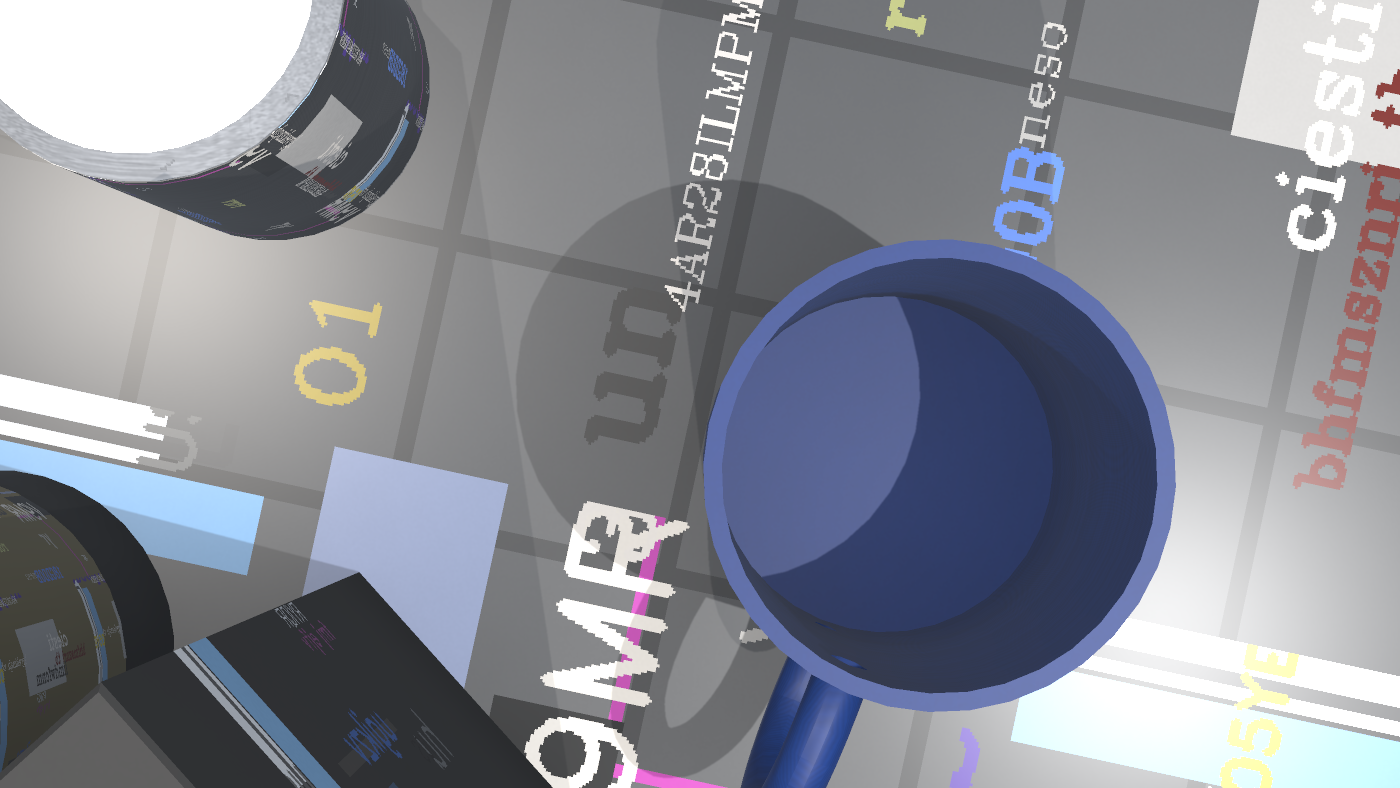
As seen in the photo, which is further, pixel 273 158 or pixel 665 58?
pixel 665 58

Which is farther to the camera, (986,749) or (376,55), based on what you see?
(986,749)

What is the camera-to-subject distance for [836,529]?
0.474m

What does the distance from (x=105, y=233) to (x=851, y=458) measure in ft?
0.541

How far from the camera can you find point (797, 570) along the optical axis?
18.66 inches

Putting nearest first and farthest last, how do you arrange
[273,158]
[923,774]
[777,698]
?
[273,158] → [777,698] → [923,774]

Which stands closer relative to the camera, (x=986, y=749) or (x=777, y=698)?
(x=777, y=698)

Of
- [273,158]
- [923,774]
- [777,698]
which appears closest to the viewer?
[273,158]

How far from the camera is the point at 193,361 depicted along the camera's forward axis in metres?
0.479

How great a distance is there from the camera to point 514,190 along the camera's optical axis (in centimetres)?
47.9

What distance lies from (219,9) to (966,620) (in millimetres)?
197

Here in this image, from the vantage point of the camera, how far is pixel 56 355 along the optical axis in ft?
1.570

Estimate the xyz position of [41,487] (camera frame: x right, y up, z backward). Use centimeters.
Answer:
(-13.4, -1.9, -46.0)

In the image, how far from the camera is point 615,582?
478 mm

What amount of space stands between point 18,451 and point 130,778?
0.734ft

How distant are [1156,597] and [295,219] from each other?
0.640 ft

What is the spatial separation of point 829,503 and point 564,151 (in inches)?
3.67

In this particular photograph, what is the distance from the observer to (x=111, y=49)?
1.172 feet

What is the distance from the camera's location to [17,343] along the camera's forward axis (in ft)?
1.570

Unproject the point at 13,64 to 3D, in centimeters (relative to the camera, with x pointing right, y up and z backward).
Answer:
(-10.8, 5.2, -35.7)

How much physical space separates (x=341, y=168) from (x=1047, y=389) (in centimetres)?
14.8

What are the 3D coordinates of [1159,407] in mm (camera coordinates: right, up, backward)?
(74, -2, -366)

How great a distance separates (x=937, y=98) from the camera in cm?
47.9
